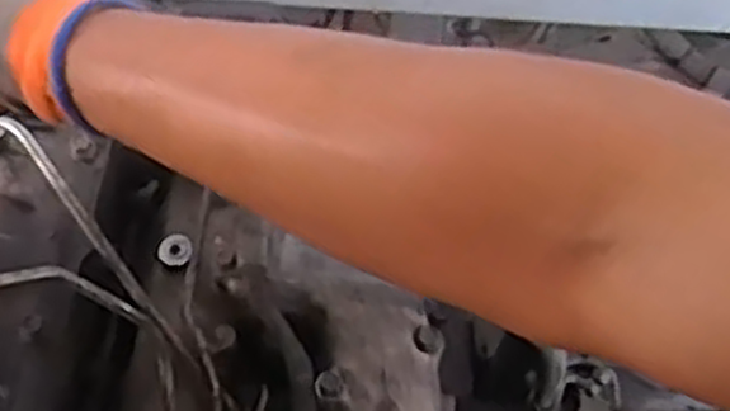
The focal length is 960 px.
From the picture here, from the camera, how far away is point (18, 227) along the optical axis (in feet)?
1.922

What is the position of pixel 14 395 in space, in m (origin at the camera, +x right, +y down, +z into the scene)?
(-0.206, 0.112, 0.543)

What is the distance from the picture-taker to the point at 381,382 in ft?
1.876

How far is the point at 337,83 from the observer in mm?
303

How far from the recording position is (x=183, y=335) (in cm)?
58.6

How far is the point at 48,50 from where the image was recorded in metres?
0.351

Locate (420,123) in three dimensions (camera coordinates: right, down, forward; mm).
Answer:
(16, -24, 284)

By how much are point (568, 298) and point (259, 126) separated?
0.112m

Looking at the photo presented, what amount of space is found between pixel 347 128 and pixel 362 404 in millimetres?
306

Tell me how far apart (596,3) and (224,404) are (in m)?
0.451

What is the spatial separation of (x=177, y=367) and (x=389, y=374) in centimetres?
13.0

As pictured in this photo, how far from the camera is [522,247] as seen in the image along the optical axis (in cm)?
27.9

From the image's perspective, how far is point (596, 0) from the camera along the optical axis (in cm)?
79.1

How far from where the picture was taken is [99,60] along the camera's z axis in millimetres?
349

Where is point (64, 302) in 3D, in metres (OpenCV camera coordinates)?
(-0.184, 0.059, 0.569)

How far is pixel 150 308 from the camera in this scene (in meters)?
0.584
